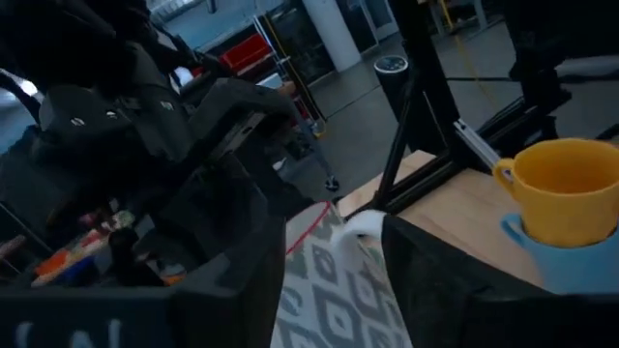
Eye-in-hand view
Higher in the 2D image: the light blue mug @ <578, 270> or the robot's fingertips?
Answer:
the robot's fingertips
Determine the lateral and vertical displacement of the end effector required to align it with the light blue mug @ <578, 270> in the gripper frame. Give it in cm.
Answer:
right by 26.6cm; down by 14.5cm
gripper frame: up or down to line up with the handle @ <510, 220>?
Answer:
down
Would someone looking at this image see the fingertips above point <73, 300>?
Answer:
yes
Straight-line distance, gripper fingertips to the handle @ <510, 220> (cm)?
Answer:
roughly 37.2cm
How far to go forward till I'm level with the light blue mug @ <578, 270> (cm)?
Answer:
roughly 17.3cm
